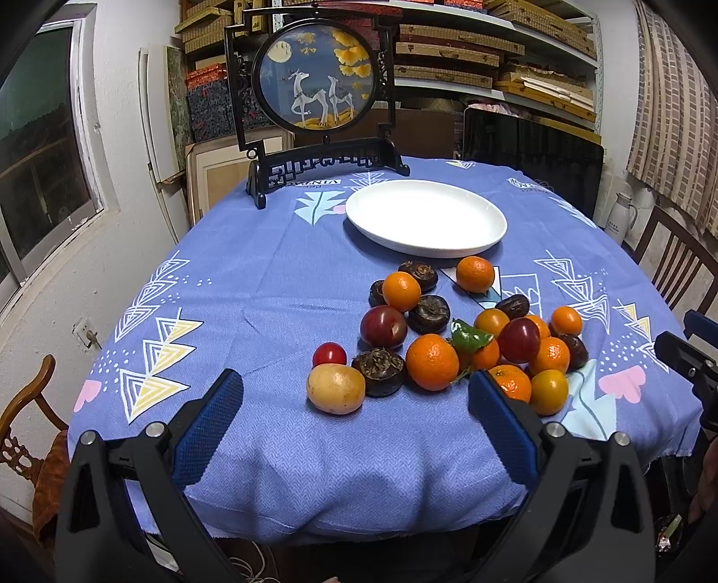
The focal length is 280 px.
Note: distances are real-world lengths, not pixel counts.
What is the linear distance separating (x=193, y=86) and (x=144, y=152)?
0.513 meters

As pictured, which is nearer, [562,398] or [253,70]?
[562,398]

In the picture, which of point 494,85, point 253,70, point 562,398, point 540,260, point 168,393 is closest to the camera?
point 562,398

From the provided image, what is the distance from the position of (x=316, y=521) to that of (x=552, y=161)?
176.8 cm

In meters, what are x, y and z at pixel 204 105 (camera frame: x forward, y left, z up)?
(1.144, 0.878, 1.106)

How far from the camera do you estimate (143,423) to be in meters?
0.169

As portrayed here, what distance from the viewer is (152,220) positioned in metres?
1.136

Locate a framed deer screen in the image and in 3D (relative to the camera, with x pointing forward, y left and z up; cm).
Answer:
(312, 78), at (47.4, 9.8, 48.8)

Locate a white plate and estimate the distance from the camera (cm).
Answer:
(426,217), 44.7 cm

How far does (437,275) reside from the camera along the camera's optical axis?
335mm

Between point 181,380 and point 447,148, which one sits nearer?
point 181,380

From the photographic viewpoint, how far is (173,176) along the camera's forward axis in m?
1.217

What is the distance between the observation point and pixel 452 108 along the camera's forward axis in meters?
1.176

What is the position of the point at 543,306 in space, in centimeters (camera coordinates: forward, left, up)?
(28.3, -23.0, -1.4)

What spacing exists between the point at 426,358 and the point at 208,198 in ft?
5.185

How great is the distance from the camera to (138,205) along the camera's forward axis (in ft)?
3.327

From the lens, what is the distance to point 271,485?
148 millimetres

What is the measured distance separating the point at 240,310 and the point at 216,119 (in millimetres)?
1544

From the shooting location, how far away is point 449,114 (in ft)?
3.730
